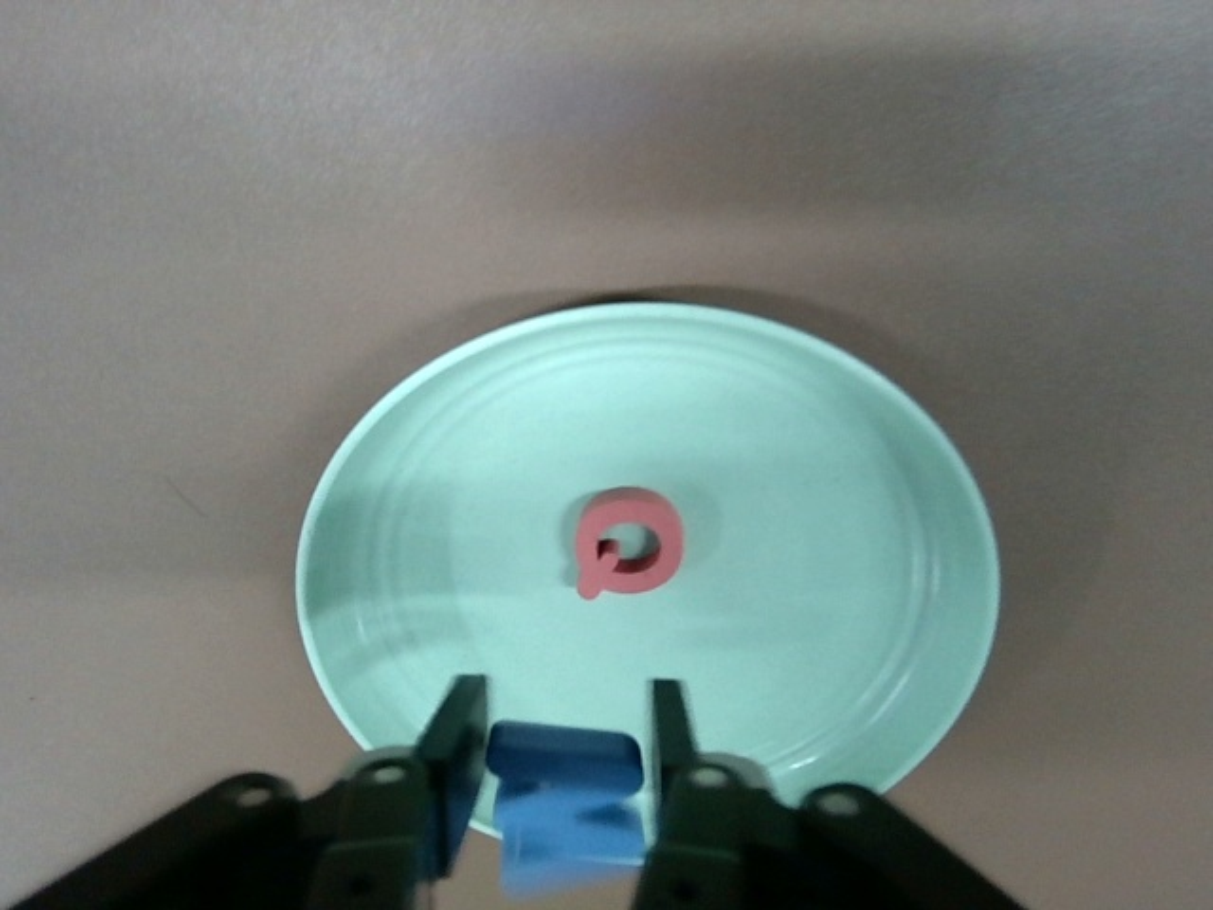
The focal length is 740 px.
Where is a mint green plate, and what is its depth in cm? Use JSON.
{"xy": [827, 611], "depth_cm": 23.4}
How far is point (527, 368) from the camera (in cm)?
19.5
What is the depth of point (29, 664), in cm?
25.8
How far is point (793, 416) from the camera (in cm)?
20.4
